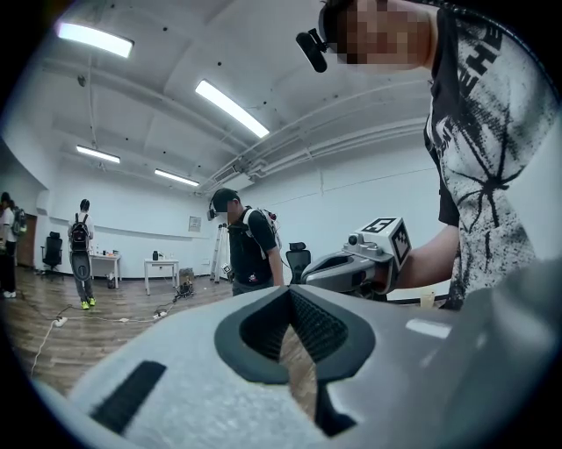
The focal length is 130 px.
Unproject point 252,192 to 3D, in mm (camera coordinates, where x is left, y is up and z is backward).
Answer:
(954, 943, -4150)

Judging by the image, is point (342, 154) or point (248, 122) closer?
point (248, 122)

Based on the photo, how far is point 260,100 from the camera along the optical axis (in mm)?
2054

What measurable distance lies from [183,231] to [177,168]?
7.940 ft

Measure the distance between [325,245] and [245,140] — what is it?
3033 mm

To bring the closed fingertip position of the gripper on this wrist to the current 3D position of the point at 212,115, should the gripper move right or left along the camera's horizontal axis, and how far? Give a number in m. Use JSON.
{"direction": "left", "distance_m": 1.451}

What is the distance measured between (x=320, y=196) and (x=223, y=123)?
2659 mm

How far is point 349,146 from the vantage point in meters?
2.086

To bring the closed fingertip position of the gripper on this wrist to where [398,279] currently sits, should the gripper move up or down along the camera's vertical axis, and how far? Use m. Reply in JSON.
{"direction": "down", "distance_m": 0.039}

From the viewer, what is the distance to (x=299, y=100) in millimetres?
2103

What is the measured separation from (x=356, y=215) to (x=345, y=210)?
0.739 ft

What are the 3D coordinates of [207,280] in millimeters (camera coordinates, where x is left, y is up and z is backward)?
(2733, -2154, -4272)

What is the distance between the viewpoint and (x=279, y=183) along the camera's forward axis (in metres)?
3.503

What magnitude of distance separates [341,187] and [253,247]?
2236mm

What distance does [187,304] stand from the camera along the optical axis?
7.090ft

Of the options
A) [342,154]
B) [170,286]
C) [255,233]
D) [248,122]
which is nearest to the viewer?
[255,233]

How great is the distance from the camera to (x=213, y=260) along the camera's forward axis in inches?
174.87

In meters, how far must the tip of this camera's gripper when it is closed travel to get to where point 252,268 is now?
0.953

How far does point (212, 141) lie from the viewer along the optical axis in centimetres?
265.4

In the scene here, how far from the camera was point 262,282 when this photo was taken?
0.983 meters

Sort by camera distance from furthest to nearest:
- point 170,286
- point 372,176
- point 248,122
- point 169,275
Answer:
point 169,275
point 170,286
point 372,176
point 248,122

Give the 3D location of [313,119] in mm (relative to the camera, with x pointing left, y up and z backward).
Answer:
(-675, 2178, -2377)

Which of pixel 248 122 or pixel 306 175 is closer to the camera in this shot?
pixel 248 122

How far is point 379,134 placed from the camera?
1.689 m

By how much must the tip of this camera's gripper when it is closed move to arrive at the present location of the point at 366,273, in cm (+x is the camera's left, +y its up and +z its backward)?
(-11.1, -1.9, -5.2)

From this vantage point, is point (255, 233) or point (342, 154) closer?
point (255, 233)

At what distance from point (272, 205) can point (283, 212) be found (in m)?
0.431
